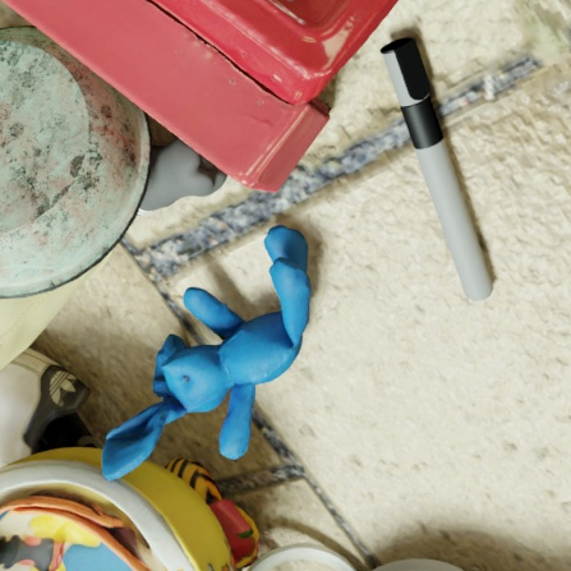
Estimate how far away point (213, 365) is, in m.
0.658
